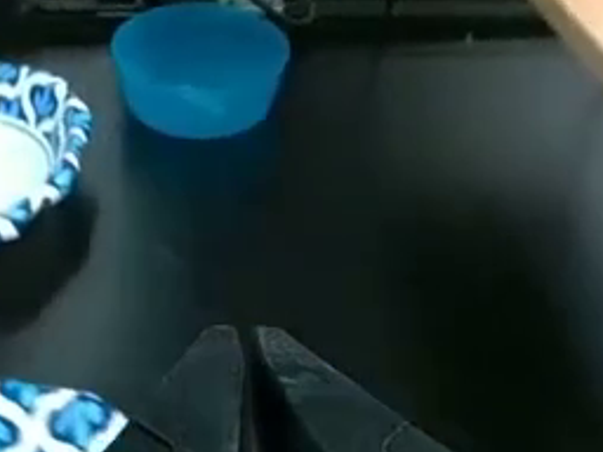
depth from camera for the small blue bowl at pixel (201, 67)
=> 53.4 cm
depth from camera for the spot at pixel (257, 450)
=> 9.4 cm
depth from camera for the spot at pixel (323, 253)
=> 43.1 cm
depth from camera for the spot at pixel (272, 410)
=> 8.7 cm
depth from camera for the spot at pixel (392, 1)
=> 64.5 cm
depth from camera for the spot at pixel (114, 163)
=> 47.1 cm
